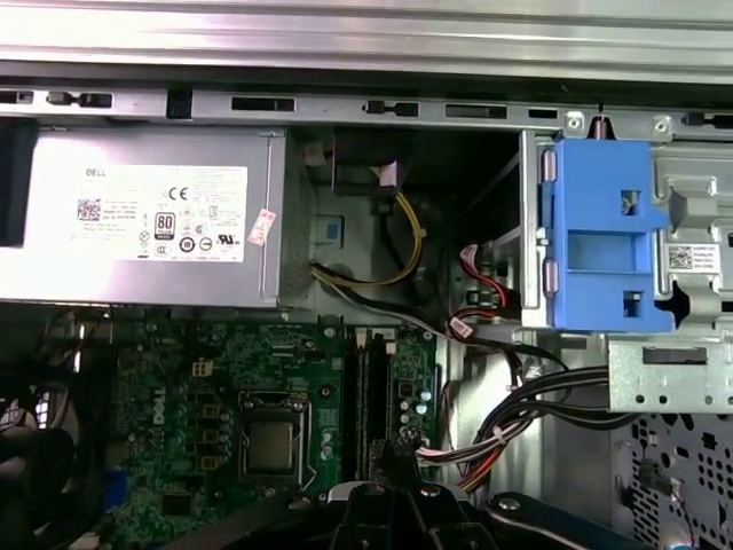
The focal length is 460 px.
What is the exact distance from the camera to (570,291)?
0.616ft

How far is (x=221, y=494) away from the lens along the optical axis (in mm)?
324

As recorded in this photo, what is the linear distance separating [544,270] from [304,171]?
5.70 inches

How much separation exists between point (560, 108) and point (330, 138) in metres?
0.10

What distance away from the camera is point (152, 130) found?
0.20 meters

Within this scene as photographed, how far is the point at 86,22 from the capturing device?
182 mm

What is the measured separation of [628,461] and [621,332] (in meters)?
0.21

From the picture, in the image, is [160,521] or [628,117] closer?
[628,117]

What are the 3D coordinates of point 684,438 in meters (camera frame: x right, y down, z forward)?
(0.203, 0.100, 0.285)

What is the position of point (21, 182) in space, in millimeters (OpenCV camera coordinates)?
(-153, -44, 199)

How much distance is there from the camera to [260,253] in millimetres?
198

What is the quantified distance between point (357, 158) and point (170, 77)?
87mm

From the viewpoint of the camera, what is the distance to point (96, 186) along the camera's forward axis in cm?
20.0

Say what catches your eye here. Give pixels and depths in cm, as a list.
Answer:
- power supply [142,219]: 19.9 cm

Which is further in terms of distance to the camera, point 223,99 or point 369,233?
point 369,233

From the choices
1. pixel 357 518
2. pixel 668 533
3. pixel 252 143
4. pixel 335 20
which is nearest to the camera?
pixel 357 518

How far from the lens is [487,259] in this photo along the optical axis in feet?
0.95

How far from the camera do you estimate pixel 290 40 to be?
0.18 metres
